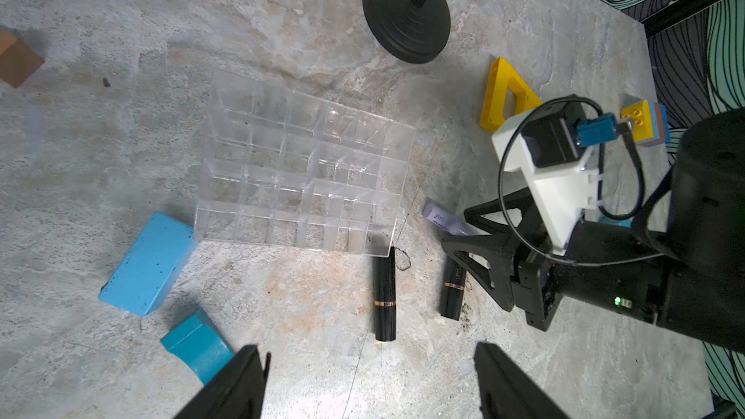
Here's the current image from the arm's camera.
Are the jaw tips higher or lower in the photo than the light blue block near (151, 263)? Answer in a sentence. In the photo, the jaw tips appear lower than the light blue block near (151, 263).
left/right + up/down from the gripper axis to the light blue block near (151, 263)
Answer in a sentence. The alignment correction needed for the light blue block near (151, 263) in the tool frame is 14.0 cm to the left and 2.5 cm down.
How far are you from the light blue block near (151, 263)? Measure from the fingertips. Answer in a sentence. The distance separating the light blue block near (151, 263) from the fingertips is 16.2 cm.
